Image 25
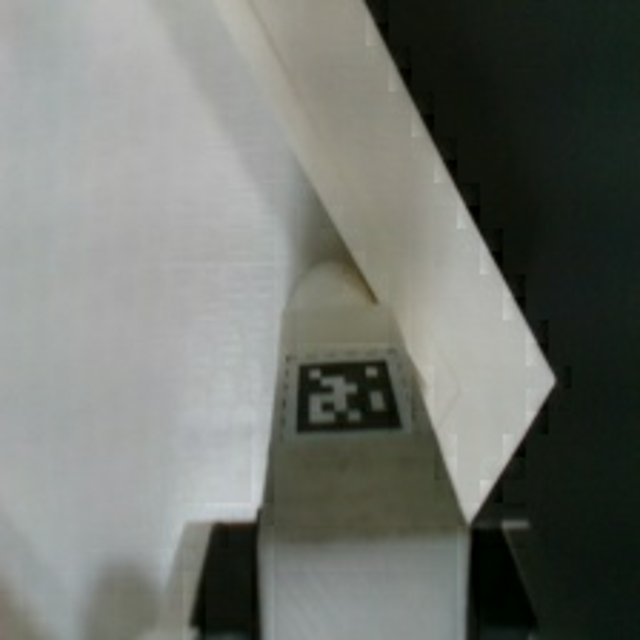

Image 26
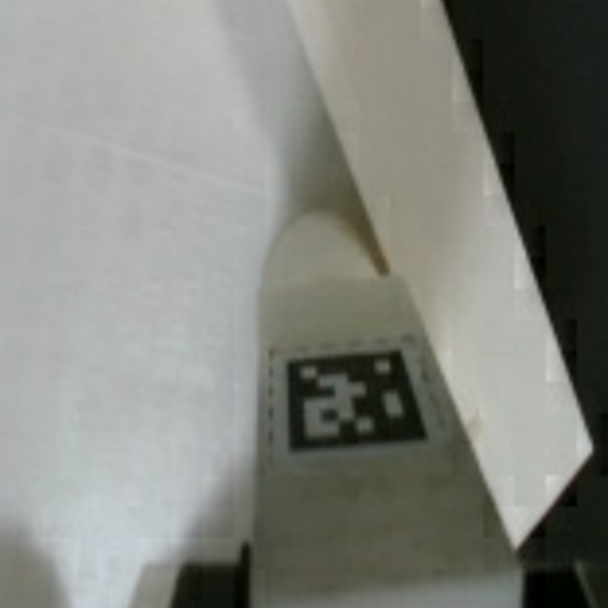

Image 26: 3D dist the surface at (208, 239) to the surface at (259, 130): 2 cm
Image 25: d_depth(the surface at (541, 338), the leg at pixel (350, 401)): 8 cm
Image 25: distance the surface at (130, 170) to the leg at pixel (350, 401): 10 cm
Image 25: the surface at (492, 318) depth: 13 cm
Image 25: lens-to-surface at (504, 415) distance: 13 cm
